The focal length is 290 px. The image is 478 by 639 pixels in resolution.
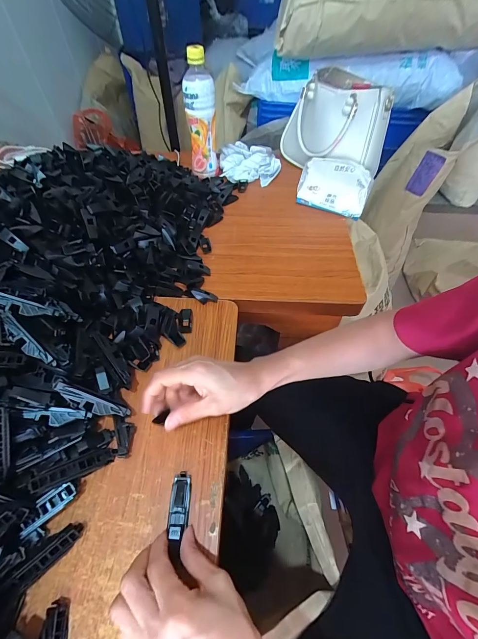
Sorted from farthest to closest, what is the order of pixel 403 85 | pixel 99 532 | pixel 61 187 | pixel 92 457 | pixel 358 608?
1. pixel 403 85
2. pixel 61 187
3. pixel 358 608
4. pixel 92 457
5. pixel 99 532

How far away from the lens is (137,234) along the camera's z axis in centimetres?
47.2

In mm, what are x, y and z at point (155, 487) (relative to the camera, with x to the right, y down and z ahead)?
(-88, 177, 300)

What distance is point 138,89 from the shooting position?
1.42 metres

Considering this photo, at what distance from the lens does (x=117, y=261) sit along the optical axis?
0.47 meters

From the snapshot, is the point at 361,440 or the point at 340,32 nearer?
the point at 361,440

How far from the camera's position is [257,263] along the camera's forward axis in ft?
1.67

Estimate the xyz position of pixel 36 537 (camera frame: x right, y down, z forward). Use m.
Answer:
(-0.187, 0.201, 0.260)

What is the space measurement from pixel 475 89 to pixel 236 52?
1113 millimetres

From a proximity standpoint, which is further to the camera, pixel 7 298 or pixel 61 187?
pixel 61 187

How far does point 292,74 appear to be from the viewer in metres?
0.95

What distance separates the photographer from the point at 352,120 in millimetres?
557

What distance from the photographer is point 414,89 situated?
2.792 feet

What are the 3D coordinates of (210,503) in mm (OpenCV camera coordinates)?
(-29, 188, 290)

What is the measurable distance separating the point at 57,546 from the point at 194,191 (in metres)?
0.56

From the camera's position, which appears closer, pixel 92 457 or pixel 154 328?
pixel 92 457

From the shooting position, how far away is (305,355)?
340mm

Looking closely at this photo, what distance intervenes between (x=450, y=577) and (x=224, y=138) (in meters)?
1.30

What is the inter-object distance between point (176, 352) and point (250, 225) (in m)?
0.30

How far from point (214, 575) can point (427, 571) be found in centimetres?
17.7

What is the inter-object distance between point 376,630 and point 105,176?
728 millimetres

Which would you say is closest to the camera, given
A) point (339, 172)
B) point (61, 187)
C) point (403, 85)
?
point (61, 187)

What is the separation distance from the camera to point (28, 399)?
0.28 m
